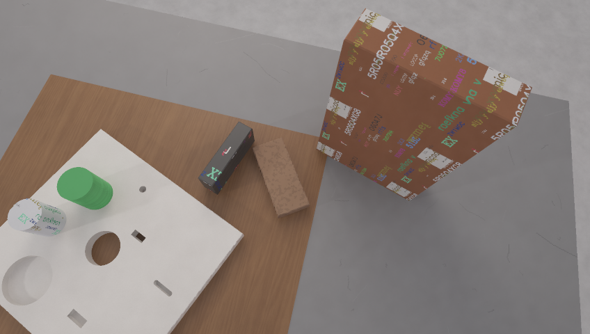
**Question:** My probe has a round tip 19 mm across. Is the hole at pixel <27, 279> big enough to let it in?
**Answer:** Yes.

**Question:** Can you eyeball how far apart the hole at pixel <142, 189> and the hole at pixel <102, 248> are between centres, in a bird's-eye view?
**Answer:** 58 mm.

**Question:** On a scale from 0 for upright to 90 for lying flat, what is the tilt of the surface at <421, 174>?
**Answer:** 0 degrees.

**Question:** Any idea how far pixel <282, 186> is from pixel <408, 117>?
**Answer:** 138 mm.

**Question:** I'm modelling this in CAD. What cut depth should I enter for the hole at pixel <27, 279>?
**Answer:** 6 mm.

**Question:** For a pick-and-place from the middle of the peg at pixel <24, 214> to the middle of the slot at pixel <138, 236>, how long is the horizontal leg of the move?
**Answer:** 77 mm.

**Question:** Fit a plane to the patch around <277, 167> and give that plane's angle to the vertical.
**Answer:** 90 degrees.

